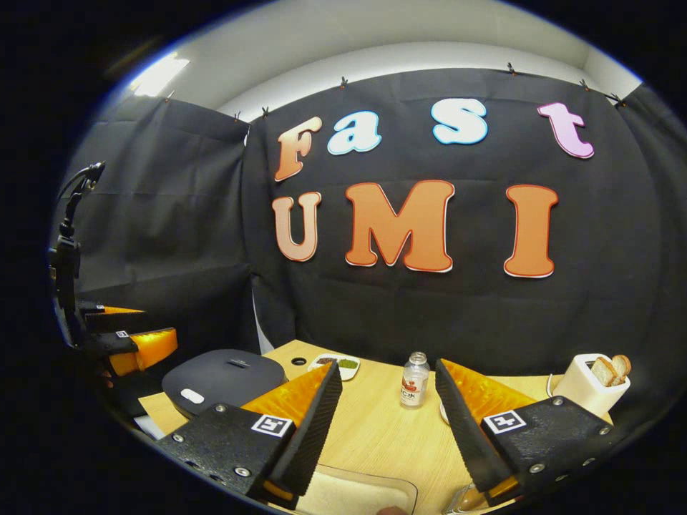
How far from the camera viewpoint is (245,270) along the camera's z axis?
4.242ft

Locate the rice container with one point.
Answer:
(354, 495)

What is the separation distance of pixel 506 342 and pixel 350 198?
2.504ft

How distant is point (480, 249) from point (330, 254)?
1.735 feet

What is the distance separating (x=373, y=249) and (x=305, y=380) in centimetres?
66.7

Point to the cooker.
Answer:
(223, 378)

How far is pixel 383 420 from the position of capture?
417mm

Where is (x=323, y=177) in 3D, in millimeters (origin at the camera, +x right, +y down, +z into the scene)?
(-87, -354, 858)

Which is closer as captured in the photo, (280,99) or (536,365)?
(536,365)

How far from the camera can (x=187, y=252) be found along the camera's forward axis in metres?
0.967

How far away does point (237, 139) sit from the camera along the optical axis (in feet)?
3.969

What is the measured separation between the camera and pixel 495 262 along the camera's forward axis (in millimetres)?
552

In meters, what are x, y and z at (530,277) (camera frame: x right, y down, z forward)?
(0.526, 0.065, 0.494)

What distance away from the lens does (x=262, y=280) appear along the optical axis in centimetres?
119.3

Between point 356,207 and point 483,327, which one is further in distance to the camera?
point 356,207

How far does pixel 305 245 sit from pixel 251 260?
1.503 feet

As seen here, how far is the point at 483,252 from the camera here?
0.570 meters

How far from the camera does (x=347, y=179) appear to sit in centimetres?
79.9

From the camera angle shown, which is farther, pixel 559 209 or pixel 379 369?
pixel 379 369
